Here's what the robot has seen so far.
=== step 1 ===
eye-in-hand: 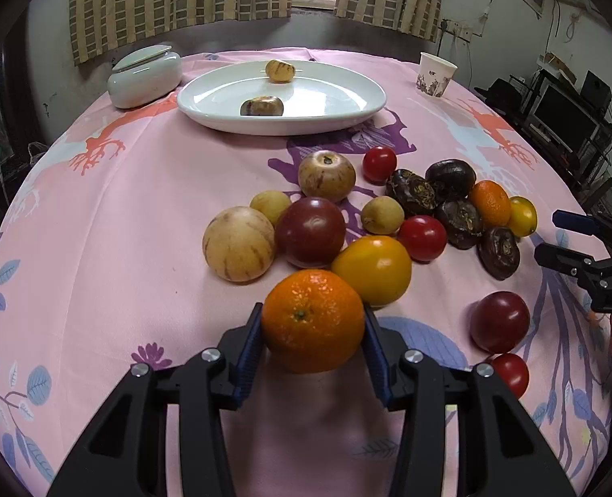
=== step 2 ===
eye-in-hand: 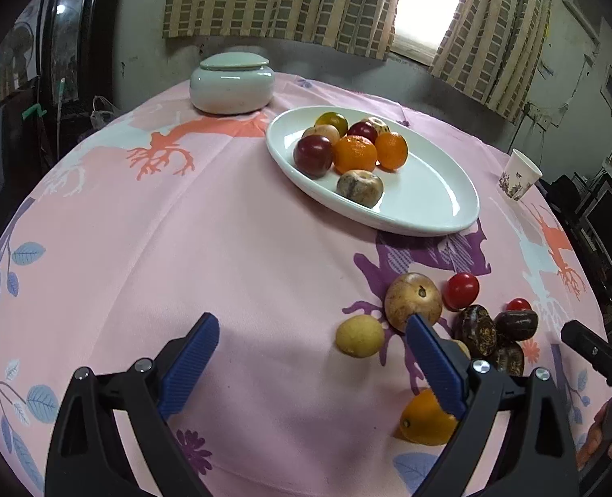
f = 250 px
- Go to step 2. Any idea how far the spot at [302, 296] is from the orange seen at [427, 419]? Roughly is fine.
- 11 centimetres
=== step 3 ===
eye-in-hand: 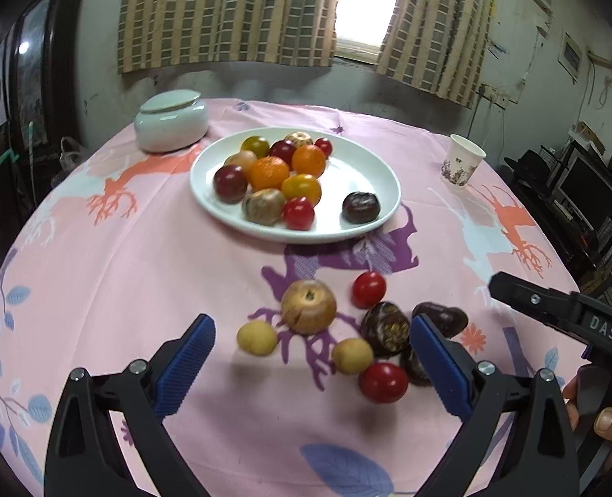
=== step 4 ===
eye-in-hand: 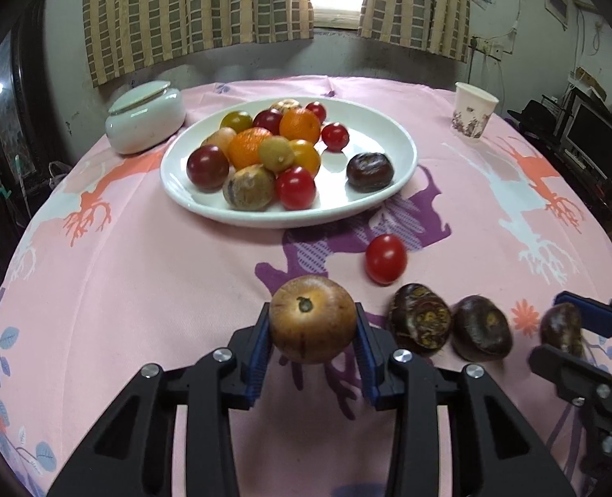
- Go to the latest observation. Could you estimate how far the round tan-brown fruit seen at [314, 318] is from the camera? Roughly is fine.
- 10 centimetres
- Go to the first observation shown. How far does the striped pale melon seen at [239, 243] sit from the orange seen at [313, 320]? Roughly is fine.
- 5 centimetres
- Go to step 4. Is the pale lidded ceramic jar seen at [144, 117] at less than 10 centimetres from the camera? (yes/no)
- no
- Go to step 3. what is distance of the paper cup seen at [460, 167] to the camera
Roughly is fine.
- 34 centimetres
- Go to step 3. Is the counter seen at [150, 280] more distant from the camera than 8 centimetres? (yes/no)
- yes
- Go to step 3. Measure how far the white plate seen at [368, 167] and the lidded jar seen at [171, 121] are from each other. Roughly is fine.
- 31 centimetres
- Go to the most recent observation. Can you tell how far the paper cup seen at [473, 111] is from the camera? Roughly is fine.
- 26 centimetres
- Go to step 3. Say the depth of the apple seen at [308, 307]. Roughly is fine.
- 17 centimetres
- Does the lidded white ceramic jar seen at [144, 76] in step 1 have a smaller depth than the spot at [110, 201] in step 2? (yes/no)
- no
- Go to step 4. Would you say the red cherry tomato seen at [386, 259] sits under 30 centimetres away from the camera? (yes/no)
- yes
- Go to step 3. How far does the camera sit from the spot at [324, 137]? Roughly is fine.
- 37 centimetres
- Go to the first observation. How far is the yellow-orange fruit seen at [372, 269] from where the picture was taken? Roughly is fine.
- 12 centimetres
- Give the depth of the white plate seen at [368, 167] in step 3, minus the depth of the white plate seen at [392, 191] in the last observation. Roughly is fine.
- 17 centimetres
